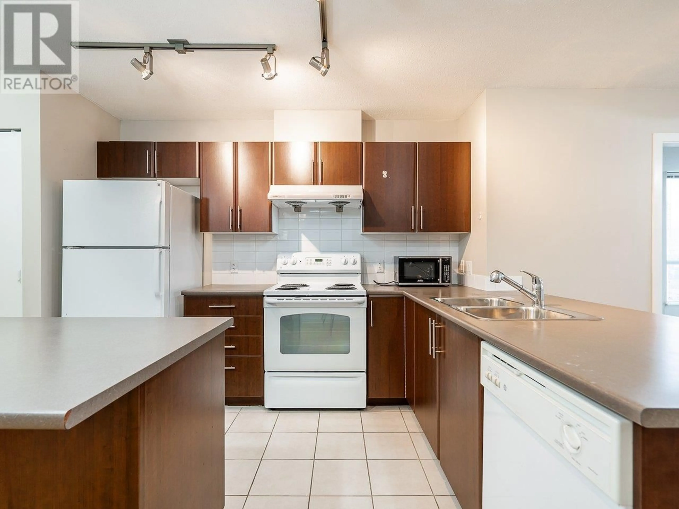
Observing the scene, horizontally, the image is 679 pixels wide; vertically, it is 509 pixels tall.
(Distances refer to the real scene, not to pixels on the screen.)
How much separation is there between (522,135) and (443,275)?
1.26 metres

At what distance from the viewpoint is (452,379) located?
1.71 m

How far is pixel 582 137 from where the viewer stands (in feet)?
8.93

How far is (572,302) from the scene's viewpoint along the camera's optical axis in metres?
2.12

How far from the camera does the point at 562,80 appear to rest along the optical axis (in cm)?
262

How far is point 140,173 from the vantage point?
314 cm

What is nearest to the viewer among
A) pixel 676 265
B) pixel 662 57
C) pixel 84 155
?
pixel 662 57

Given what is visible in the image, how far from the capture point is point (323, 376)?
2775 millimetres

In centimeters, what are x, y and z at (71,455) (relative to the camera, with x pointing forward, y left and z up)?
(84, 62, -47)

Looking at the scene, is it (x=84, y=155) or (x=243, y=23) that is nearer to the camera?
(x=243, y=23)

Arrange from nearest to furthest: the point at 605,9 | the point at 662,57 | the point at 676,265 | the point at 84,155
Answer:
the point at 605,9 → the point at 662,57 → the point at 84,155 → the point at 676,265

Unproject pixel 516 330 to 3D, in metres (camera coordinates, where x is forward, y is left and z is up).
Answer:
(1.29, -0.63, -0.27)

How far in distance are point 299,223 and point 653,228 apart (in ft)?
9.24

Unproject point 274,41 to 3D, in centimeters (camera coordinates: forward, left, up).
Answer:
(217, 39, 128)

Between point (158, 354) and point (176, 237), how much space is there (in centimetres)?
213

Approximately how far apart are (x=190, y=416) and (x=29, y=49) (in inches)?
98.9

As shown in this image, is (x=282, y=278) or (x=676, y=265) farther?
(x=676, y=265)

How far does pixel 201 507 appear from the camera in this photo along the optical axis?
123 cm

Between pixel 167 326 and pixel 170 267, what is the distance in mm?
1616

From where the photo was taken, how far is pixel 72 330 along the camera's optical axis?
1.24 meters

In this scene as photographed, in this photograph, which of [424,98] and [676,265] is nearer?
[424,98]

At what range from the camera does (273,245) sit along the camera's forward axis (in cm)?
342

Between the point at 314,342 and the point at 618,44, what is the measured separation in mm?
2770
